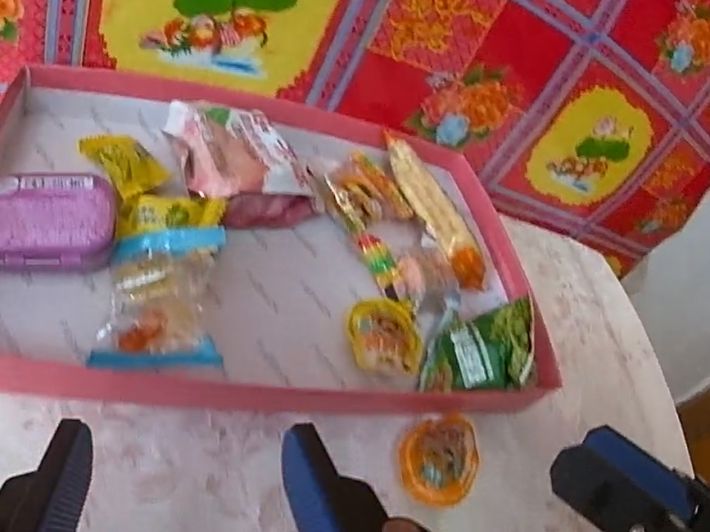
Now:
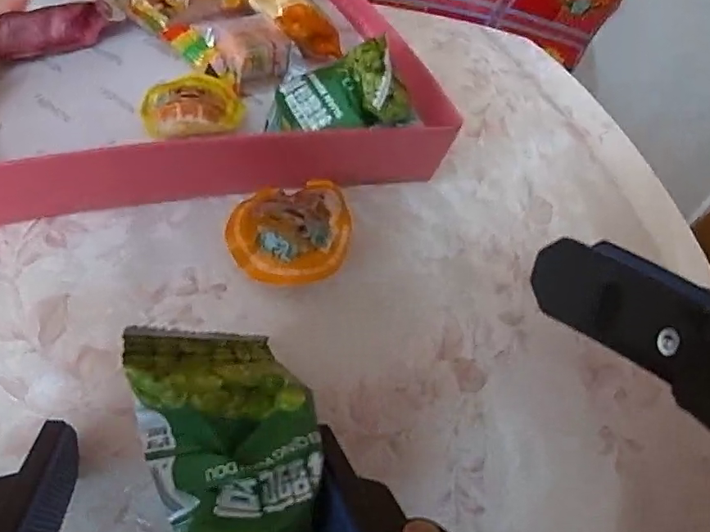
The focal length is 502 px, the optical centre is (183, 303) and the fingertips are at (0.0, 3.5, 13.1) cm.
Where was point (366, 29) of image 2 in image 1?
[502, 265]
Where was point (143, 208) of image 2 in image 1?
[337, 418]
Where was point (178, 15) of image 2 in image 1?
[373, 225]
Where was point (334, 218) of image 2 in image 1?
[469, 455]
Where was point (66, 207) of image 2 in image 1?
[283, 410]
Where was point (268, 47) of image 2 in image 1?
[441, 283]
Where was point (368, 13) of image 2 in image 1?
[504, 245]
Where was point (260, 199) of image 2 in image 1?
[424, 432]
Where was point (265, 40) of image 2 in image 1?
[440, 276]
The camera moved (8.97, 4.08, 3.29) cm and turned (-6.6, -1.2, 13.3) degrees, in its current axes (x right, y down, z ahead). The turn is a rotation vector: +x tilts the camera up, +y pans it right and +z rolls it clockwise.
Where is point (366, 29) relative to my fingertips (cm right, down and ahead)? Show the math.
Match in image 1: (502, 265)
Lens distortion: too large to triangulate
Depth by eye ≈ 20.3 cm
Right of the camera ≈ 8.8 cm
Down from the camera ≈ -13.1 cm
Offset = (right, down, depth) − fingertips = (8.8, -13.1, 20.3) − (0.0, 3.5, 13.1) = (8.8, -16.6, 7.2) cm
Would closing now pinch that exact spot? no
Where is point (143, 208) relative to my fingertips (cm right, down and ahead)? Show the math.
Match in image 1: (337, 418)
Lens distortion: small
With the camera's turn undone = (337, 418) rotated by (6.6, 1.2, -13.3) degrees = (362, 320)
Parallax in x = 362 − 143 = 219 px
Pixels from centre = 362 − 183 = 179 px
Depth = (focal length × move right − pixels from centre × move ahead) / parallax = (502 × 8.97 − 179 × 3.29) / 219 = (4502.94 − 588.91) / 219 = 3914.03 / 219 = 17.9 cm
Right of the camera = (x − centre x) × depth / focal length = (143 − 183) × 17.9 / 502 = -1.4 cm
Down from the camera = (y − centre y) × depth / focal length = (208 − 303) × 17.9 / 502 = -3.4 cm
Offset = (right, down, depth) − fingertips = (-1.4, -3.4, 17.9) − (0.0, 3.5, 13.1) = (-1.4, -6.9, 4.8) cm
Would closing now pinch that exact spot? no
